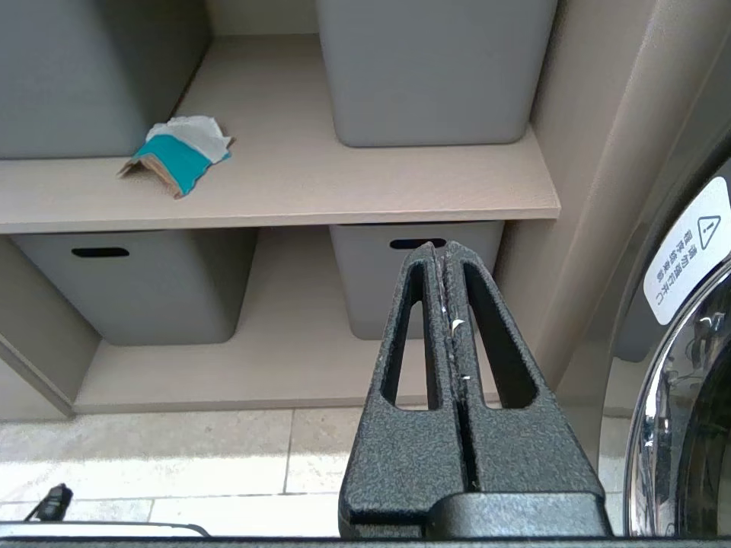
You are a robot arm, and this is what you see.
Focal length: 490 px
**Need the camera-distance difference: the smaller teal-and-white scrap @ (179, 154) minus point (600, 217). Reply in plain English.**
Around 0.105m deeper.

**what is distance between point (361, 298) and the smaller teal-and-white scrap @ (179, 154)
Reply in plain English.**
roughly 0.375m

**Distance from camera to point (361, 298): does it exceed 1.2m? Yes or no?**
no

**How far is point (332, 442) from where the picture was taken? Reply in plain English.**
Looks like 0.853m.

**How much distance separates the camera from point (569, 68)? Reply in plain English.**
The depth is 0.505m.

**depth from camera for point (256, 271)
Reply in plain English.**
Roughly 1.063m.

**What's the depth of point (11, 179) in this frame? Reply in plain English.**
I'd estimate 0.617m.

